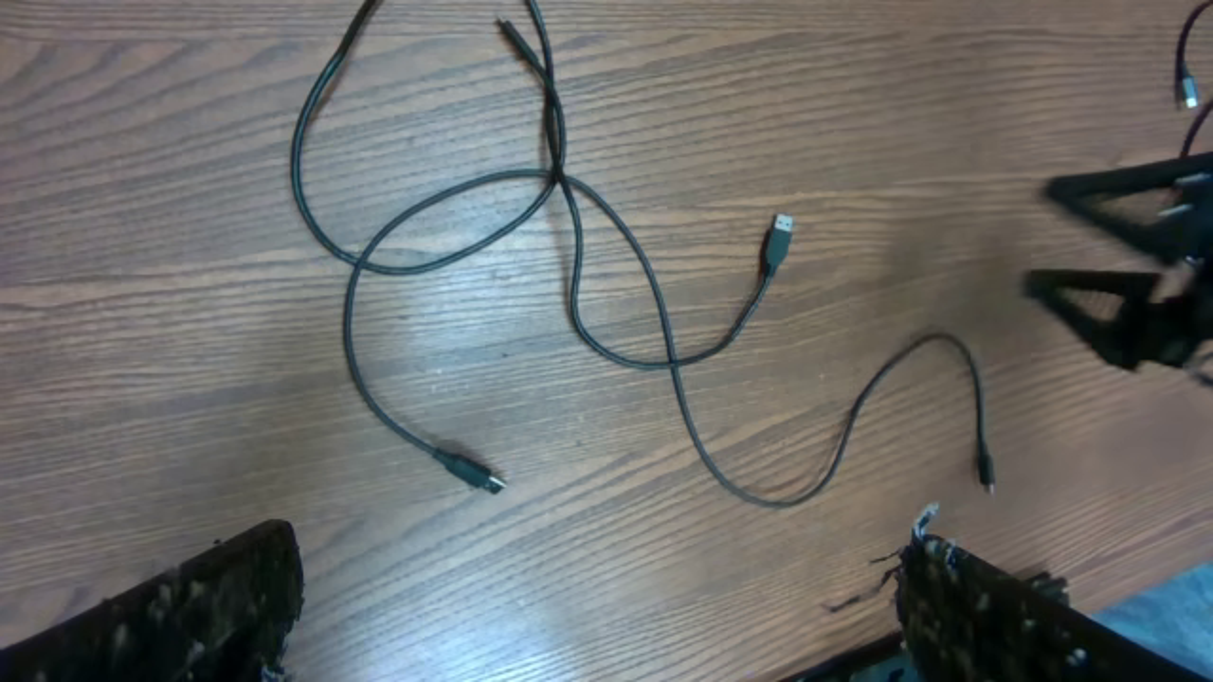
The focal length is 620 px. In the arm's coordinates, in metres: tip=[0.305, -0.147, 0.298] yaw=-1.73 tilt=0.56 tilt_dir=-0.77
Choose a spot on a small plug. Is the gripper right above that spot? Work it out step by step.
Small plug: at (469, 470)
Where the gripper would land: (440, 391)
Offset right in the image: about 0.017 m
Offset up in the image: about -0.049 m
Image right, in the arm's axes = (cos(yaw), sin(yaw)) = (cos(-1.73), sin(-1.73)) = (-0.159, -0.987)
Image up, in the arm's axes = (-sin(yaw), cos(yaw)) = (0.987, -0.159)
Move = offset right * image right + offset up * image up = 0.017 * (-0.159, -0.987) + (-0.049) * (0.987, -0.159) = (-0.051, -0.009) m
New position = tip + move = (0.305, -0.147) + (-0.051, -0.009) = (0.254, -0.156) m
Length of the move = sqrt((-0.051)^2 + (-0.009)^2) = 0.052 m
Lined up (within 0.02 m)? 0.052 >= 0.02, so no
